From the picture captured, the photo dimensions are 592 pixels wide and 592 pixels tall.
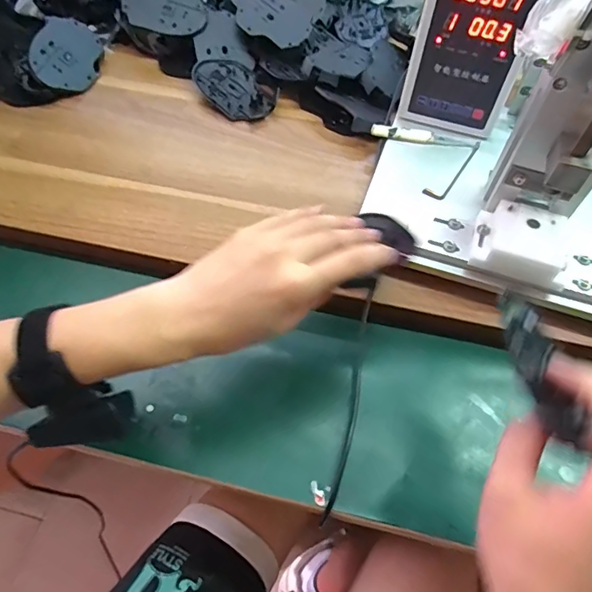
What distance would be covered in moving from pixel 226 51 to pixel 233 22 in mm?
41

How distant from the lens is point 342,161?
0.54 meters

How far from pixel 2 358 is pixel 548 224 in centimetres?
43.7

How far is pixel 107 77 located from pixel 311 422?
511 millimetres

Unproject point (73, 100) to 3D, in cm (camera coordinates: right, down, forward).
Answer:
(-27.6, -24.3, 58.0)

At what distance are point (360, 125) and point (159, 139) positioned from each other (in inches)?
9.18

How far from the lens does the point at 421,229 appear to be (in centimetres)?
44.2

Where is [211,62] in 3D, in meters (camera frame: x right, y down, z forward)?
(-0.110, -0.306, 0.610)

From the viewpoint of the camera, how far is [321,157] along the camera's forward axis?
21.55 inches

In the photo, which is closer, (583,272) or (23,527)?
(583,272)

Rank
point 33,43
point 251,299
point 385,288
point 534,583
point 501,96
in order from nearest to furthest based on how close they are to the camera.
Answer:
1. point 534,583
2. point 251,299
3. point 385,288
4. point 501,96
5. point 33,43

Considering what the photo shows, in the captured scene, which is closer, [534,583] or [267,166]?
[534,583]

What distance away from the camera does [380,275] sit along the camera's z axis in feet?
1.42

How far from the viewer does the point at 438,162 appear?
51.1 centimetres

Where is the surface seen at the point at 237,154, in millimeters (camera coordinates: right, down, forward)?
(-67, -164, 542)

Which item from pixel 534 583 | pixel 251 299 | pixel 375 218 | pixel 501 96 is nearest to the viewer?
pixel 534 583

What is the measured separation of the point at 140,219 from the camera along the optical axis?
0.49m

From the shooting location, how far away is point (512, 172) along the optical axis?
1.345 ft

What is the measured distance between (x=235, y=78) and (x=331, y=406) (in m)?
0.43

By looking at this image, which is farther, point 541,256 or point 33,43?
point 33,43

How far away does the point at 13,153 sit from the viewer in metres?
0.52

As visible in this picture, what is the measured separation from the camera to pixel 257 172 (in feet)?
1.73

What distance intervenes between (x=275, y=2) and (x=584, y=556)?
2.209 feet
